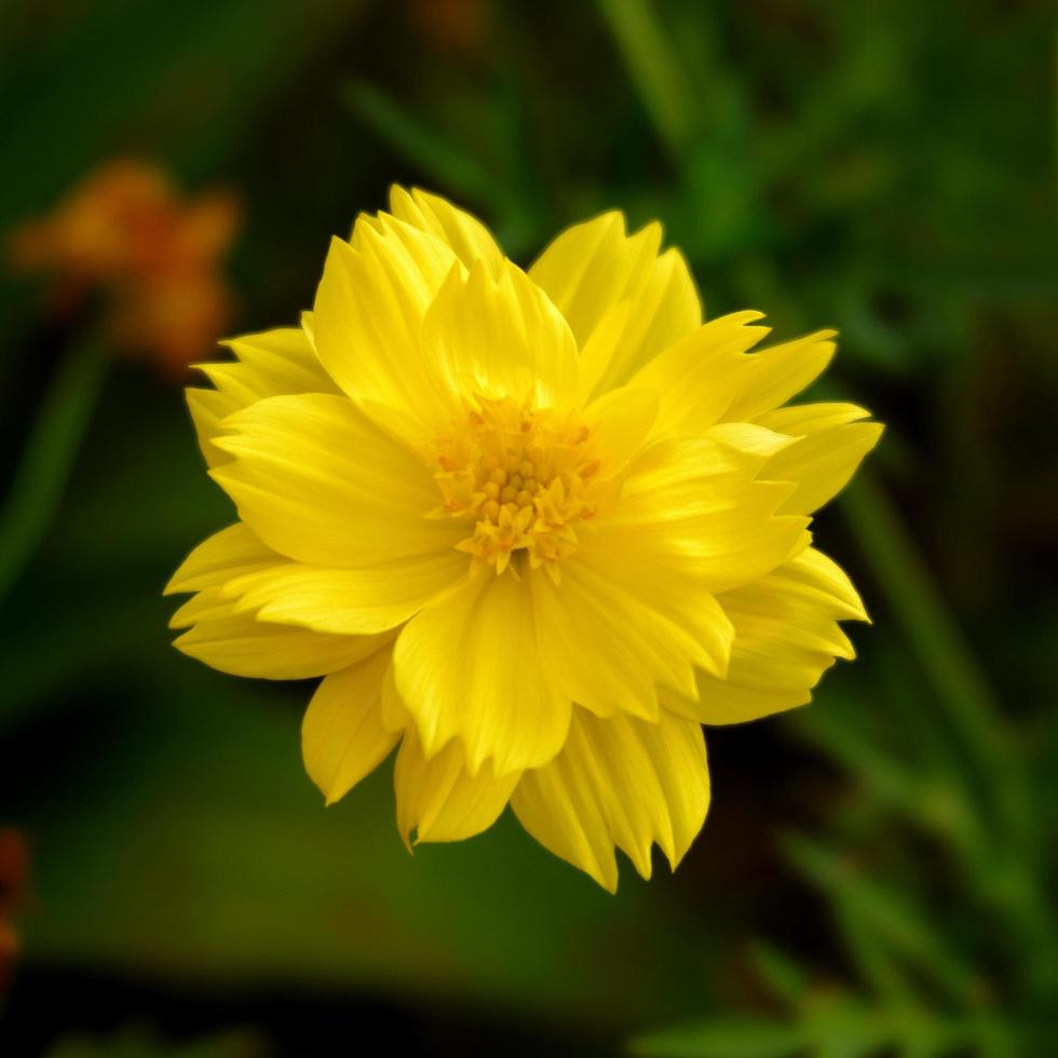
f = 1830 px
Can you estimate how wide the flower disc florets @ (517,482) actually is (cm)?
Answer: Around 1.4 centimetres
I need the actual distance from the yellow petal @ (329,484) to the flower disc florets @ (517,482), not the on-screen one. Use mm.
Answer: Around 16 millimetres
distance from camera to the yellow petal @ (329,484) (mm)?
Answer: Around 145 millimetres
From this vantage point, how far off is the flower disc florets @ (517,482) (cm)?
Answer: Around 15.2 centimetres
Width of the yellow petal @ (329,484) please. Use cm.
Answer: Around 1.3 centimetres
